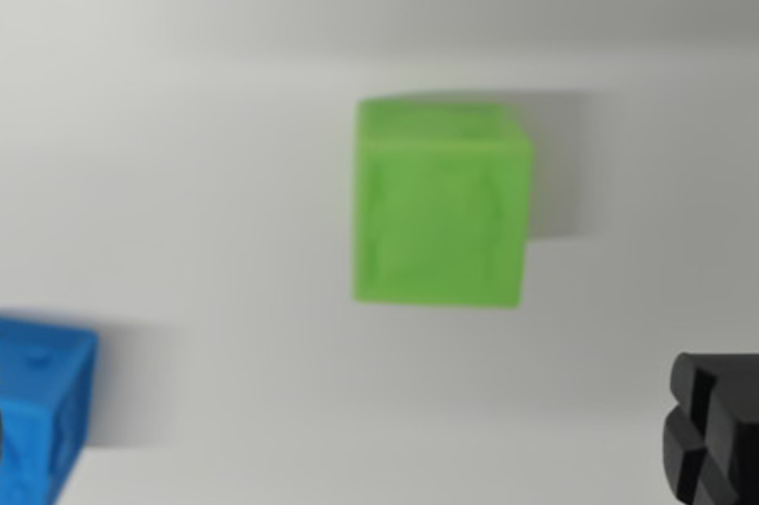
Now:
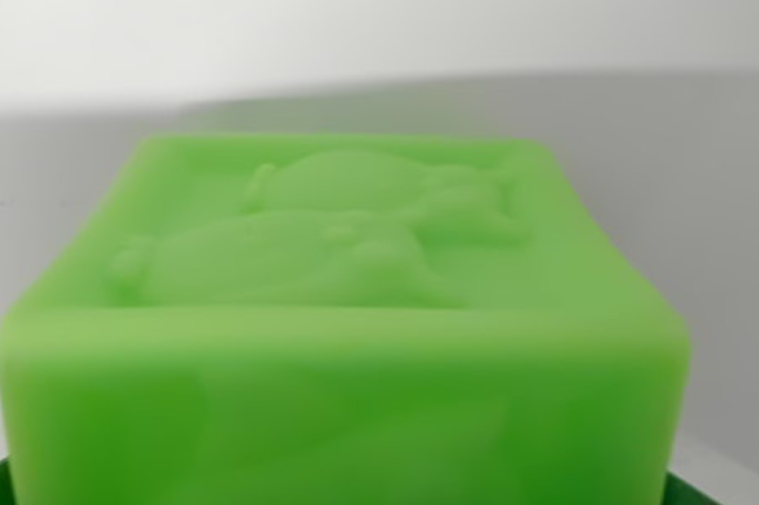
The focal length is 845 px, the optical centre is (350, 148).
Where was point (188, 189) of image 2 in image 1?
[385, 121]
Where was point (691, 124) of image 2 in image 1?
[574, 101]
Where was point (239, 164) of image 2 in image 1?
[400, 114]
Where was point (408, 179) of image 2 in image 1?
[464, 118]
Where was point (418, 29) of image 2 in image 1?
[466, 63]
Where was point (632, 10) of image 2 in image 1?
[550, 56]
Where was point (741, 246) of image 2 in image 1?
[596, 152]
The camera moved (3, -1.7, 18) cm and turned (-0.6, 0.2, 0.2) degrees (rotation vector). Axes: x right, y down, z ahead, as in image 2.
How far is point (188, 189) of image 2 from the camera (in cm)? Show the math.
In image 1: (385, 121)
Lens distortion: small
Corrected for the turn = (385, 121) rotated by (0.6, -0.2, -0.2) degrees = (382, 112)
Shift in x = 382 - 188 = 194 px
Pixels from centre = 382 - 350 = 32 px
Depth = (focal length × move right - pixels from centre × move ahead) / shift = (845 × 3 - 32 × 18) / 194 = (2535 - 576) / 194 = 1959 / 194 = 10.1 cm
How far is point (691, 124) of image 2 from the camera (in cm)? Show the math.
In image 1: (574, 101)
Lens distortion: small
Corrected for the turn = (574, 101) rotated by (0.6, -0.2, -0.2) degrees = (571, 91)
Shift in x = 571 - 691 = -120 px
Pixels from centre = 571 - 350 = 221 px
Depth = (focal length × move right - pixels from centre × move ahead) / shift = (845 × 3 - 221 × 18) / (-120) = (2535 - 3978) / (-120) = -1443 / (-120) = 12.0 cm
